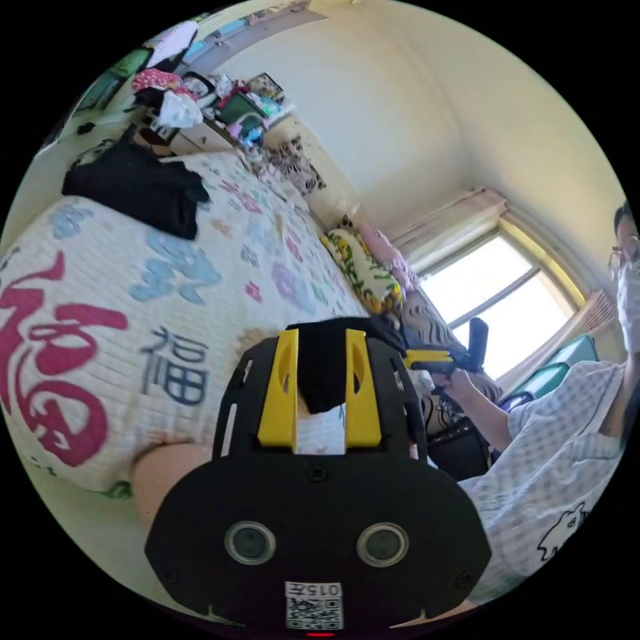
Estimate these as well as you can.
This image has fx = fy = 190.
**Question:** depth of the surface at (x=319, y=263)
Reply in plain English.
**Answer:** From the viewpoint of this photo, the surface at (x=319, y=263) is 102.9 cm away.

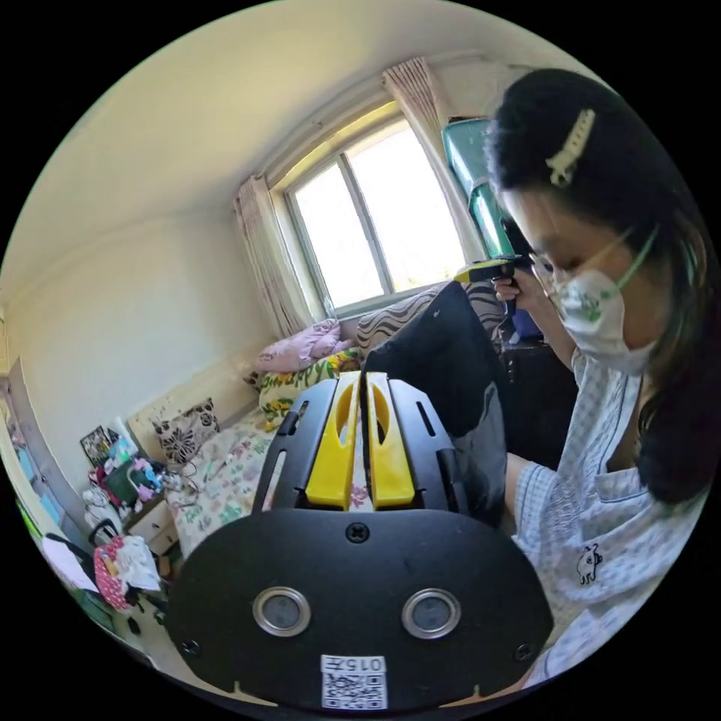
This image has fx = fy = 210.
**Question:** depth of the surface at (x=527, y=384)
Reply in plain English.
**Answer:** From the viewpoint of this photo, the surface at (x=527, y=384) is 79.9 cm away.

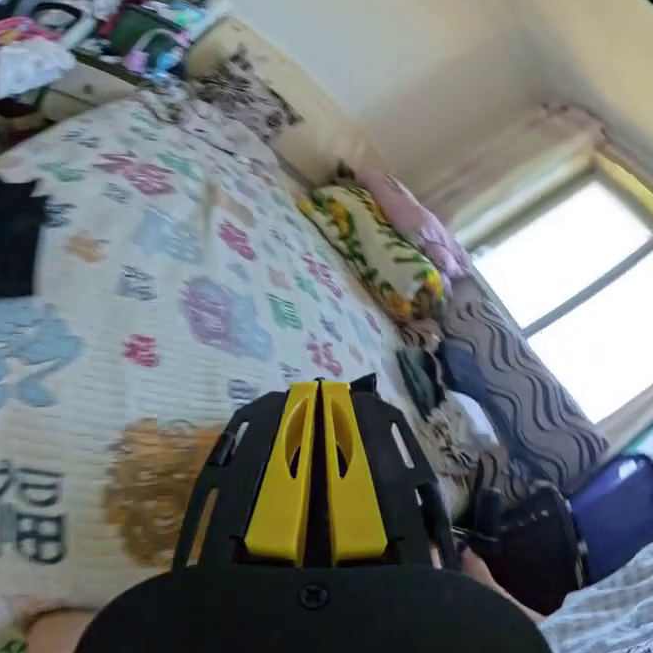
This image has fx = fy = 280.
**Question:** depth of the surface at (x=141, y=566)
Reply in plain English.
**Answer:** From the viewpoint of this photo, the surface at (x=141, y=566) is 16.2 cm away.

